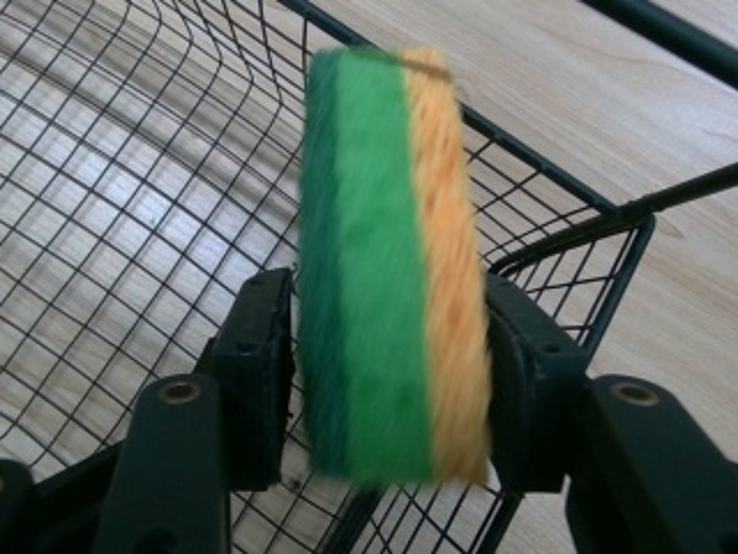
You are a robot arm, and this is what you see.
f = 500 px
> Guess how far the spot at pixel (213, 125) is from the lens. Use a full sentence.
From the lens, the spot at pixel (213, 125) is about 17.9cm away.
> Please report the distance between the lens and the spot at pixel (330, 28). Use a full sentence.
The estimated depth of the spot at pixel (330, 28) from the camera is 10.9cm.
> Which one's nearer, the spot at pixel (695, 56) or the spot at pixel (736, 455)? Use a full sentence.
For the spot at pixel (695, 56) versus the spot at pixel (736, 455), closer to the camera is the spot at pixel (695, 56).
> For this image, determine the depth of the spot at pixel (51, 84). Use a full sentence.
From the viewpoint of this photo, the spot at pixel (51, 84) is 17.2cm away.
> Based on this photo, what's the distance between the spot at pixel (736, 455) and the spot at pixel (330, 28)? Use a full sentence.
The direct distance between the spot at pixel (736, 455) and the spot at pixel (330, 28) works out to 20.0cm.
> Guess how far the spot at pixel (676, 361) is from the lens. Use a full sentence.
From the lens, the spot at pixel (676, 361) is about 19.1cm away.
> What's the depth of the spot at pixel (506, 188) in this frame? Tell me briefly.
The spot at pixel (506, 188) is at a depth of 19.3cm.
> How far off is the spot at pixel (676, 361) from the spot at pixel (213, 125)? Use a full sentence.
Measured in 3D, the distance from the spot at pixel (213, 125) to the spot at pixel (676, 361) is 19.0cm.
